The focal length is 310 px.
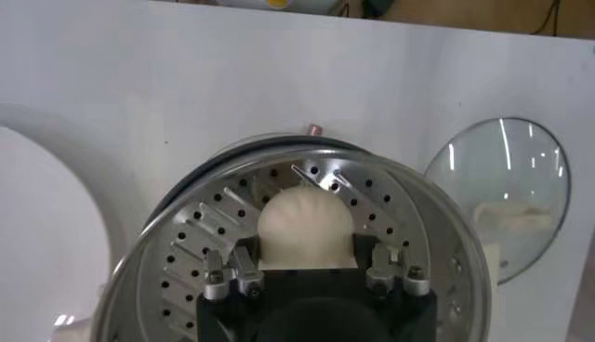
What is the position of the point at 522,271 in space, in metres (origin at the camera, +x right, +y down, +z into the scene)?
(0.398, 0.170, 0.543)

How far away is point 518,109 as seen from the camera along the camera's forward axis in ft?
1.50

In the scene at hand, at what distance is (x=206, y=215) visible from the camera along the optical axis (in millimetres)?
259

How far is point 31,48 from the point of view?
329 millimetres

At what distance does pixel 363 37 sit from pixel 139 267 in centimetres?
36.0

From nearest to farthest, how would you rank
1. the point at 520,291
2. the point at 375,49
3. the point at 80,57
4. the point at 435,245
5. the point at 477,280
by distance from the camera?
the point at 477,280, the point at 435,245, the point at 80,57, the point at 375,49, the point at 520,291

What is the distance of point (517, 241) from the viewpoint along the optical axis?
1.713 feet

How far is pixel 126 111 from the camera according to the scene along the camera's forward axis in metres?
0.36

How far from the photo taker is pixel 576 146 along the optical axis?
1.631 feet

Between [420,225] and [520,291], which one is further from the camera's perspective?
[520,291]

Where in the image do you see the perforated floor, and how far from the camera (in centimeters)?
(200,242), 26.4 centimeters

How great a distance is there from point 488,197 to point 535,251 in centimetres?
16.1

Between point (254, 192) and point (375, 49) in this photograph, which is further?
point (375, 49)

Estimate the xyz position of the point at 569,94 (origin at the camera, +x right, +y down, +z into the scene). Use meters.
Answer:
(0.416, -0.127, 0.467)

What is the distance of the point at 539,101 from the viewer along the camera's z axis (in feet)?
1.51

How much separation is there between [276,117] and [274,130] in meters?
0.02

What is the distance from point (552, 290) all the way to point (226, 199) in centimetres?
64.8

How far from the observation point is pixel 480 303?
25.5 cm
